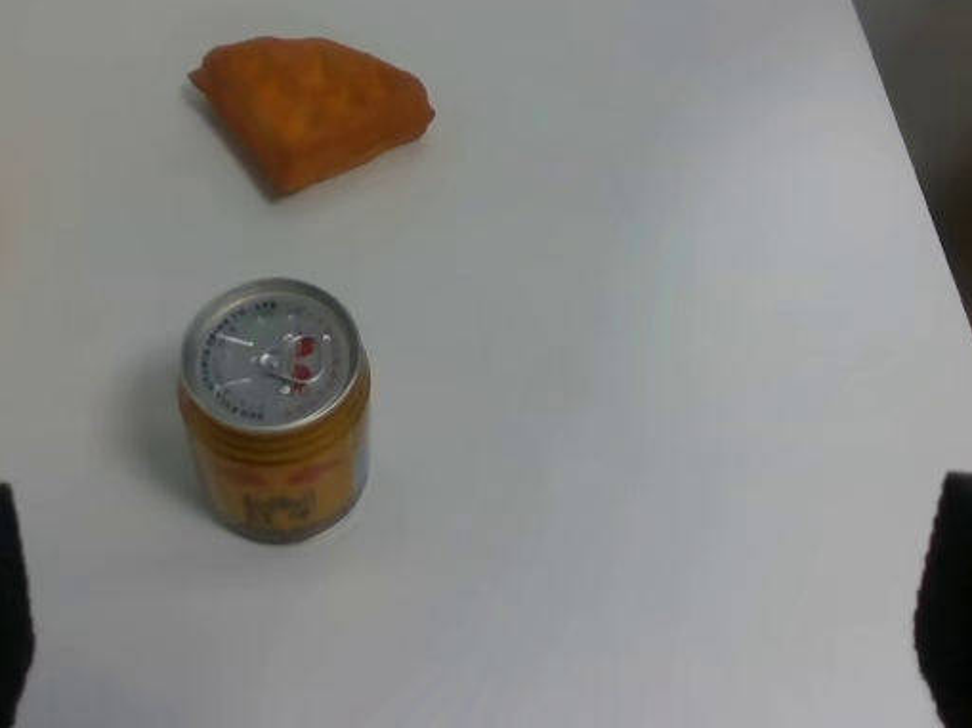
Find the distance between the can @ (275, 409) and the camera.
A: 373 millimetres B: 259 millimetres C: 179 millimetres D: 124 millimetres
A
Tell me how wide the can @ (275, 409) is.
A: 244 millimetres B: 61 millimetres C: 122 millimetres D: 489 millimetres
B
